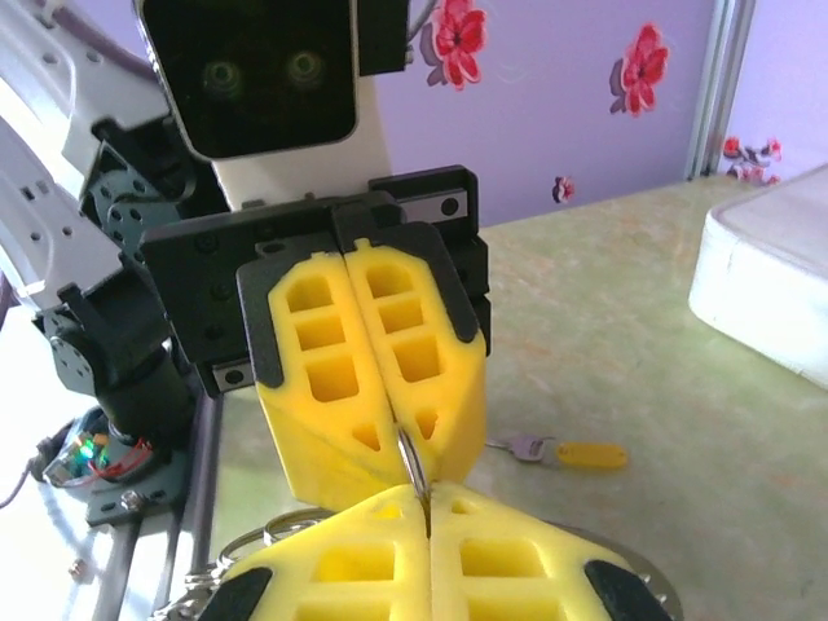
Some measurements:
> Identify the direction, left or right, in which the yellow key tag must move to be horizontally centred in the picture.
left
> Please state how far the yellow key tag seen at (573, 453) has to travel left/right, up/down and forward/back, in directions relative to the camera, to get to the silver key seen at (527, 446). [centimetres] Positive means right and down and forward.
(-3.1, -0.2, +1.2)
